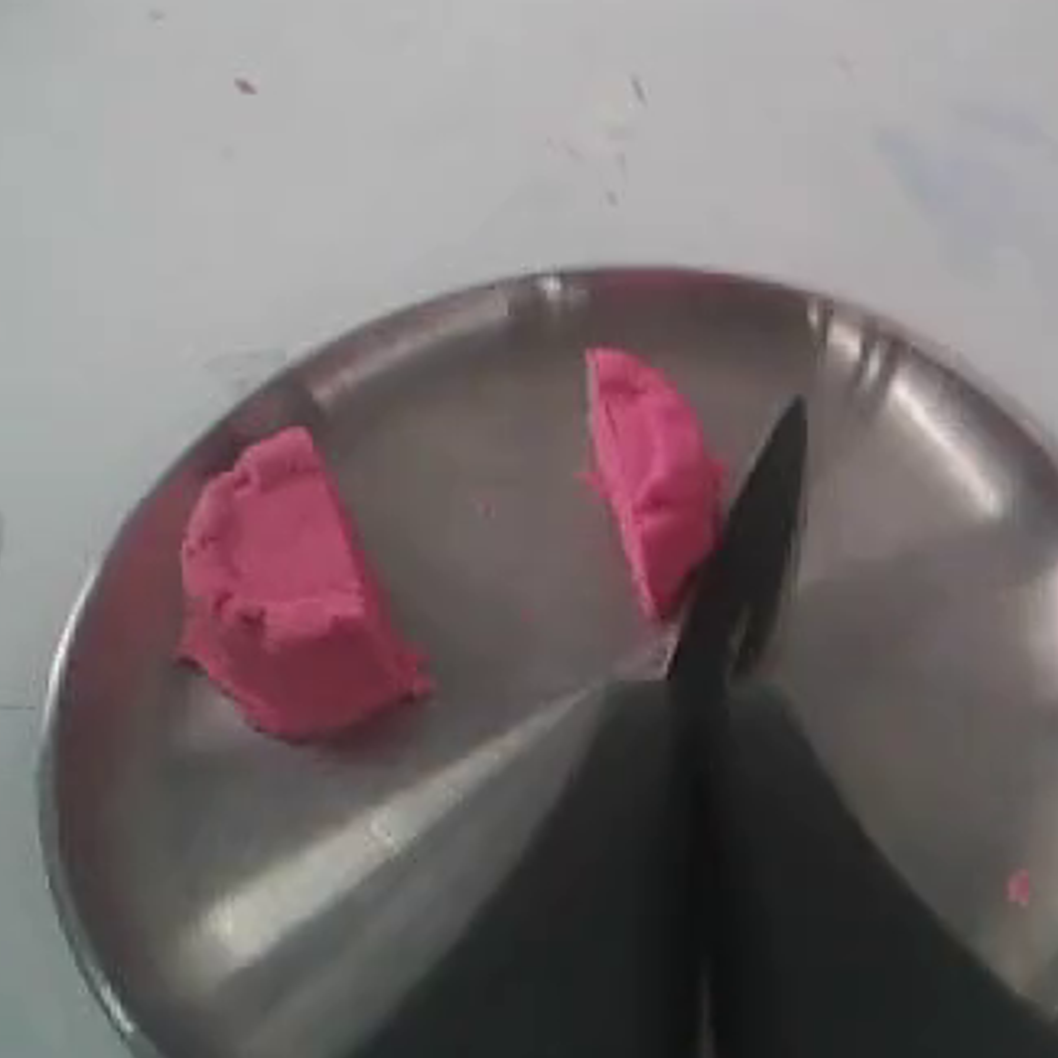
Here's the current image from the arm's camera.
- If something struck the pink dough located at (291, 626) on its right as seen in the photo, would the pink dough move toward the middle or the edge of the frame?
(a) the edge (b) the middle
- (a)
- Suppose the pink dough gets flicked horizontally so it leaves the picture as soon as possible. Does it go right or left?
(a) left (b) right
- (a)
